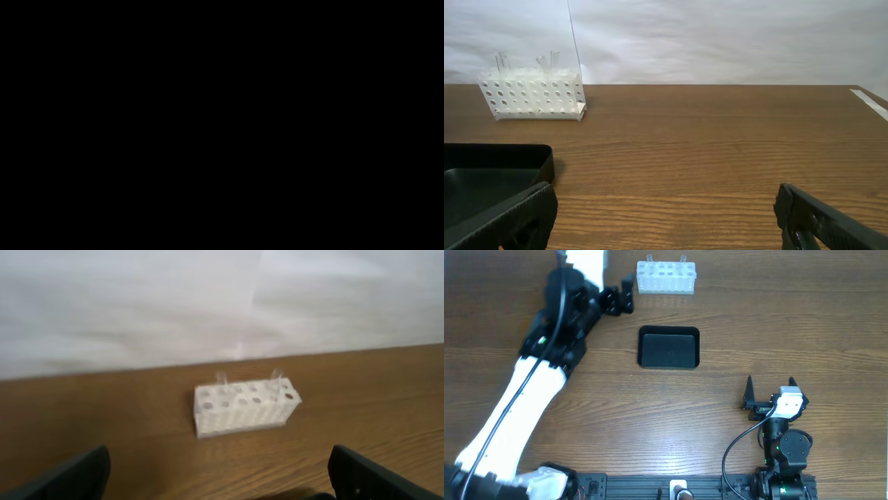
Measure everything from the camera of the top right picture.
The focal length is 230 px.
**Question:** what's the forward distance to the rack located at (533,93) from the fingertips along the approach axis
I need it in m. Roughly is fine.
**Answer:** 0.33 metres

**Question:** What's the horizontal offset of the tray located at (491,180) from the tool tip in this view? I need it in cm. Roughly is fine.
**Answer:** 25 centimetres left

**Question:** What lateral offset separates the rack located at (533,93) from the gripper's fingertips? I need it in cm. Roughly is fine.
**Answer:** 26 centimetres left

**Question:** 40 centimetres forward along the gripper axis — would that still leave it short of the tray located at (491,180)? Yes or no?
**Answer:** no

